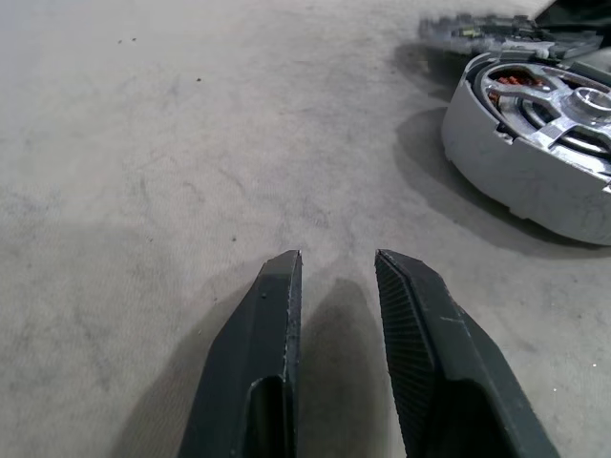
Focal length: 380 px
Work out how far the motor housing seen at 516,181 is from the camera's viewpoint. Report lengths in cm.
11.6 centimeters.
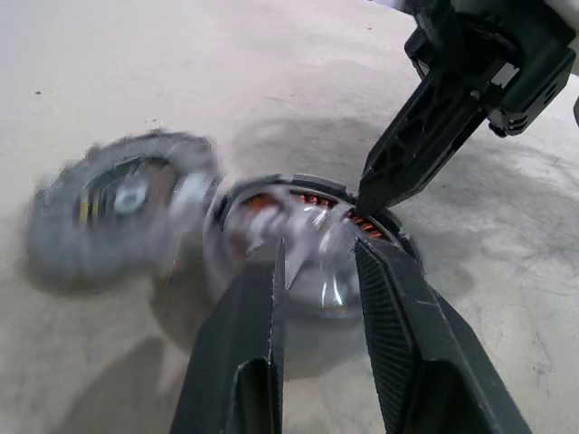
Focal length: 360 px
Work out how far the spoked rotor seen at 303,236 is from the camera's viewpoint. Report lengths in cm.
13.9 centimeters.
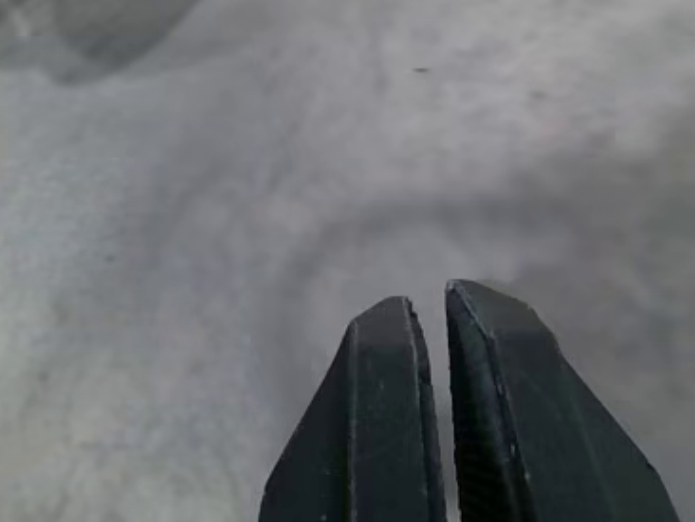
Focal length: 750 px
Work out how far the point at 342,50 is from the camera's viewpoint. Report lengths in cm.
15.6 centimeters.
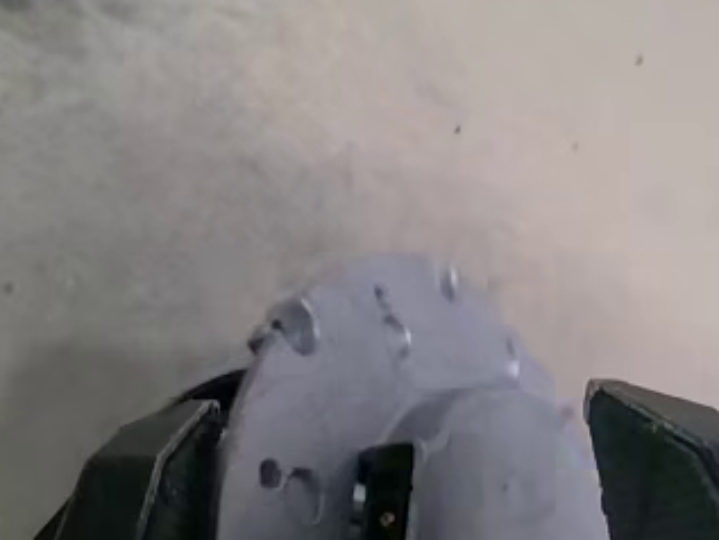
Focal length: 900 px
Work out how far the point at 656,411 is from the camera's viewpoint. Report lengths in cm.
8.8 centimeters.
